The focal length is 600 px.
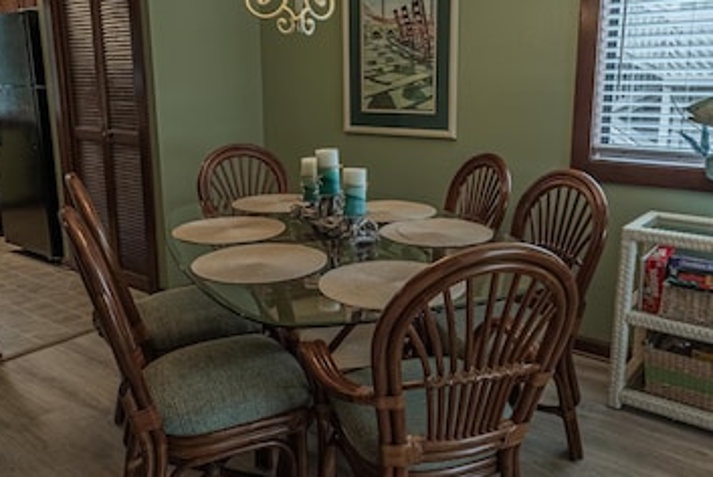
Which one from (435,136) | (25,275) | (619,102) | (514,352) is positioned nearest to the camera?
(514,352)

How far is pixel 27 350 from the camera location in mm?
2943

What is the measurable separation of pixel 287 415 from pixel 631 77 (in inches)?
77.0

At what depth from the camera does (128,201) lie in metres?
3.66

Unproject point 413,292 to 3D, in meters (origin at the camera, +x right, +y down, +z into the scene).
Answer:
(0.10, 0.09, 1.05)

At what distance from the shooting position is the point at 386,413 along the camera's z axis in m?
1.18

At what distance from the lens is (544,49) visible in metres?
2.57

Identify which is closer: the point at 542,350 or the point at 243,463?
the point at 542,350

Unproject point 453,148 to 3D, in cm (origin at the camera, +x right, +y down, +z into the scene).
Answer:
(49, -45, 297)

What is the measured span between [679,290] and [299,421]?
1408 mm

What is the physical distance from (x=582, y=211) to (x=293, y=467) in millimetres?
1233

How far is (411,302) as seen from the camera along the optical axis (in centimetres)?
106

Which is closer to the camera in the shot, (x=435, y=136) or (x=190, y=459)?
(x=190, y=459)

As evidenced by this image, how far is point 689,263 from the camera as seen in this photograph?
2.05m

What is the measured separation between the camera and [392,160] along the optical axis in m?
3.24

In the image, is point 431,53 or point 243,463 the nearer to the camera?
point 243,463

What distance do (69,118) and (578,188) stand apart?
10.5ft

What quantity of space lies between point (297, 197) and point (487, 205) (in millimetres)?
792

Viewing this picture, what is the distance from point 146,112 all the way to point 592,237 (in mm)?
2441

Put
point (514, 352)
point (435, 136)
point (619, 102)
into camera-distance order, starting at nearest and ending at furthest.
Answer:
1. point (514, 352)
2. point (619, 102)
3. point (435, 136)

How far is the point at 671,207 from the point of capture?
2400 mm

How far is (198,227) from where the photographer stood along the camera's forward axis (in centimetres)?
213

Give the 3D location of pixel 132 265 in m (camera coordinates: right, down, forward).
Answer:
(-1.36, 0.16, 3.81)
